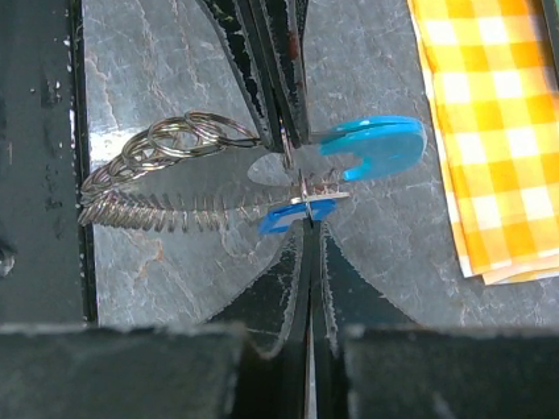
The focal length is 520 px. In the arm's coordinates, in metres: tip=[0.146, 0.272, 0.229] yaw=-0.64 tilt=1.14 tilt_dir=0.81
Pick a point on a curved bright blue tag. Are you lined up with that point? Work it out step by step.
Curved bright blue tag: at (390, 144)
Spot straight below the gripper: (235, 272)
Error right in the picture ≈ 0.027 m
Error up in the picture ≈ 0.030 m
Picture right, in the arm's axes = (cos(yaw), sin(yaw)) = (cos(-0.64), sin(-0.64)) = (0.802, -0.597)
Picture up, in the arm's axes = (-sin(yaw), cos(yaw)) = (0.597, 0.802)
Move = error right × picture right + error up × picture up = 0.027 × (0.802, -0.597) + 0.030 × (0.597, 0.802) = (0.040, 0.008) m
New position = tip + move = (0.146, 0.272) + (0.040, 0.008) = (0.186, 0.280) m
Length of the move = √(0.040² + 0.008²) = 0.041 m
Lined up (within 0.02 m)? 0.041 ≥ 0.02, so no
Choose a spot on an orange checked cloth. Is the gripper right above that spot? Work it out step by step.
Orange checked cloth: at (542, 206)
Spot straight below the gripper: (235, 272)
Error right in the picture ≈ 0.241 m
Error up in the picture ≈ 0.053 m
Picture right, in the arm's axes = (cos(yaw), sin(yaw)) = (cos(-0.64), sin(-0.64)) = (0.802, -0.597)
Picture up, in the arm's axes = (-sin(yaw), cos(yaw)) = (0.597, 0.802)
Move = error right × picture right + error up × picture up = 0.241 × (0.802, -0.597) + 0.053 × (0.597, 0.802) = (0.225, -0.101) m
New position = tip + move = (0.146, 0.272) + (0.225, -0.101) = (0.371, 0.171) m
Length of the move = √(0.225² + (-0.101)²) = 0.247 m
Lined up (within 0.02 m)? 0.247 ≥ 0.02, so no
